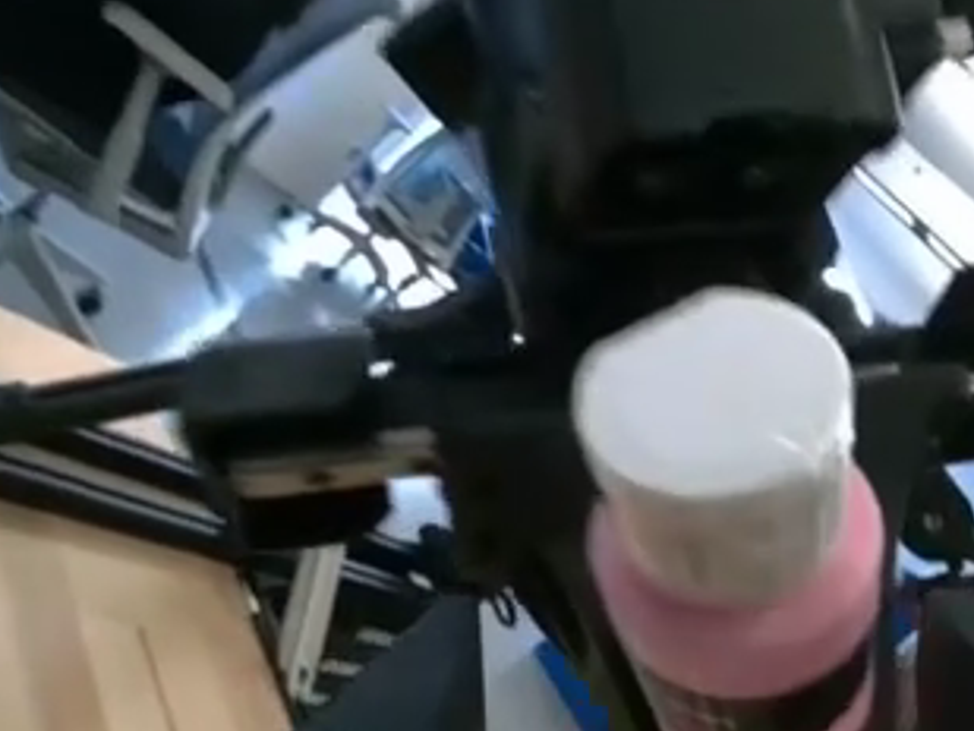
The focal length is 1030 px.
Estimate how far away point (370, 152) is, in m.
4.481
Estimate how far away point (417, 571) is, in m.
0.837
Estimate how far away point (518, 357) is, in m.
0.186
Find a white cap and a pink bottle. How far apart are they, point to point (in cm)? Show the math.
White cap: pixel (720, 385), depth ≈ 9.6 cm
Pink bottle: pixel (732, 524), depth ≈ 9.3 cm
Offset across the image ≈ 1.3 cm
Depth offset = 9.6 - 9.3 = 0.3 cm
Total distance = √(offset across the image² + depth offset²) = √(1.3² + 0.3²) = 1.3 cm
